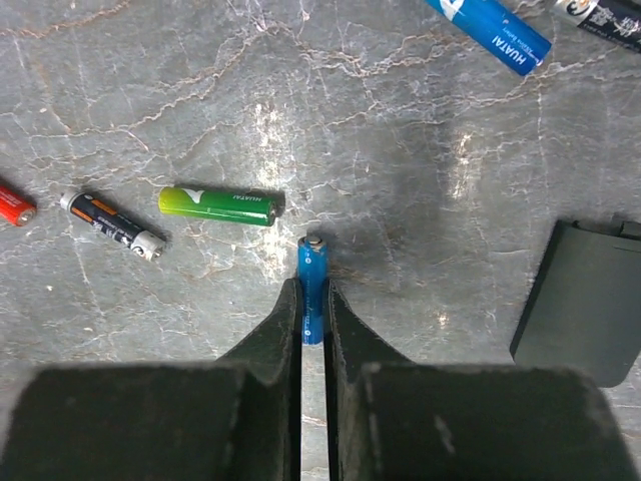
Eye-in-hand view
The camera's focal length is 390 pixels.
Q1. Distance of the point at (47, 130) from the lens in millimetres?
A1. 152 mm

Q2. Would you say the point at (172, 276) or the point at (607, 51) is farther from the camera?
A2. the point at (172, 276)

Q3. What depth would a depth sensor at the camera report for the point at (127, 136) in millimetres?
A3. 146 mm

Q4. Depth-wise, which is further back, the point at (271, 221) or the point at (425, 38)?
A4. the point at (271, 221)

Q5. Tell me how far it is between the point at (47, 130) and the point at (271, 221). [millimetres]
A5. 98 mm

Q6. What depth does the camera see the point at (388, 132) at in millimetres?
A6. 126 mm

